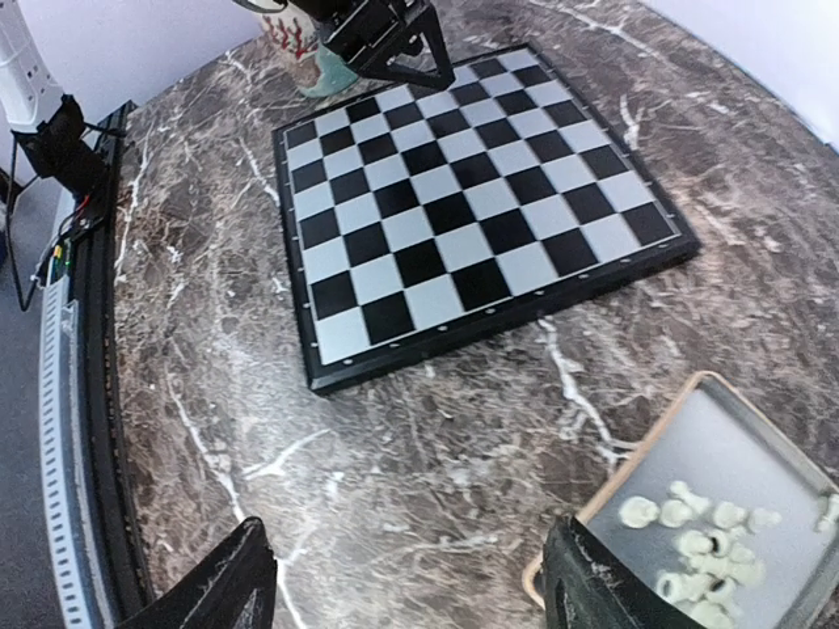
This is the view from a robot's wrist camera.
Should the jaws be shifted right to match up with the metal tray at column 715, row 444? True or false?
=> true
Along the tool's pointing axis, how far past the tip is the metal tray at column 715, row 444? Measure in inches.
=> 4.0
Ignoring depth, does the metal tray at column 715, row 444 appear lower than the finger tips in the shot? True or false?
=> false
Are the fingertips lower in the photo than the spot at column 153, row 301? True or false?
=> true
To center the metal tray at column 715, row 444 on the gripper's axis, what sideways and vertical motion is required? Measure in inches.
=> 7.2 to the right, 3.0 down
